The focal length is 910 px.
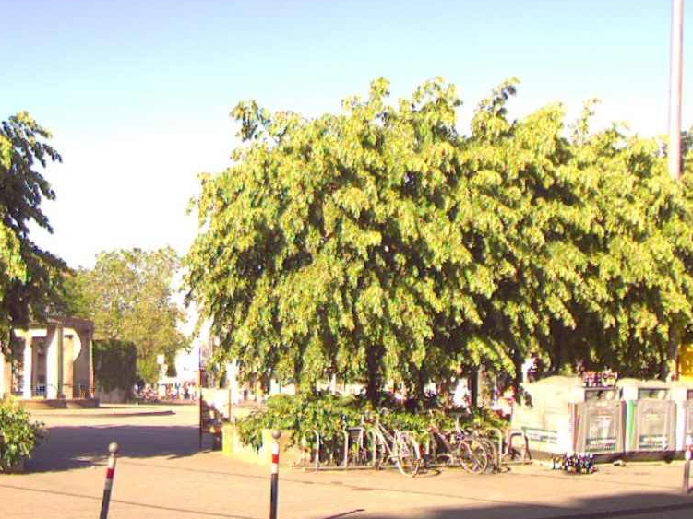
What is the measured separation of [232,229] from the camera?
1643cm

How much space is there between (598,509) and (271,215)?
727cm

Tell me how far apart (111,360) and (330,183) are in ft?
189

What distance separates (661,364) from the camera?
22121mm

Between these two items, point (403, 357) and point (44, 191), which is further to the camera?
point (403, 357)

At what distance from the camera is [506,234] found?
1842 cm

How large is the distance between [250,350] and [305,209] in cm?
261

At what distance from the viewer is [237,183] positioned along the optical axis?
57.3 feet

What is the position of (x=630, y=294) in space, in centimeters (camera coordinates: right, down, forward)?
(576, 79, 2082)

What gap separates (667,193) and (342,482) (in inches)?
433

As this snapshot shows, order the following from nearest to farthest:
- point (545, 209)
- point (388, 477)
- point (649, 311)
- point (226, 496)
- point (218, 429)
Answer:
point (226, 496), point (388, 477), point (218, 429), point (545, 209), point (649, 311)

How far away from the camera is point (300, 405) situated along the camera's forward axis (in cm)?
1619

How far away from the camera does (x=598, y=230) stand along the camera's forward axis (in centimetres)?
2044

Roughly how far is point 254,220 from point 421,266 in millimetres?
3253

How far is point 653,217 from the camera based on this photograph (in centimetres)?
2165

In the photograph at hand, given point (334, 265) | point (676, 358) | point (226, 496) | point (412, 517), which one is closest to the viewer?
point (412, 517)

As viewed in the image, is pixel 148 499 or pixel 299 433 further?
pixel 299 433

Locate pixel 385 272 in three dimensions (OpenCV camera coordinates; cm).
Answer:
(63, 24, 1679)

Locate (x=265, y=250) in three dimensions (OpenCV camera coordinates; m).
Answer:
(-1.50, -0.17, 16.73)

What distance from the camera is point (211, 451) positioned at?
16938 mm

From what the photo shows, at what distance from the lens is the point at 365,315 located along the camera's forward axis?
16.2m

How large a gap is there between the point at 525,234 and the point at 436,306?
239 centimetres

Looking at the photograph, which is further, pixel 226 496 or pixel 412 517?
pixel 226 496
